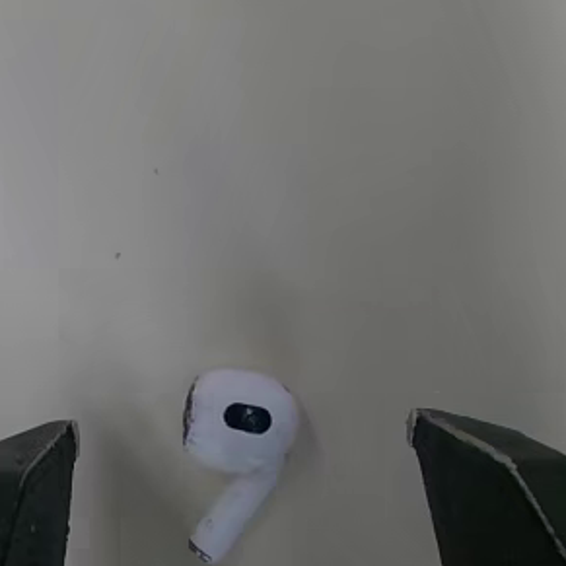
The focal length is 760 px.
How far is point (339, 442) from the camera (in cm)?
11.0
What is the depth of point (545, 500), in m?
0.07
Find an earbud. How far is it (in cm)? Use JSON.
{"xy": [242, 419], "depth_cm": 10.5}
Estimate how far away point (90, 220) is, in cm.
10.5
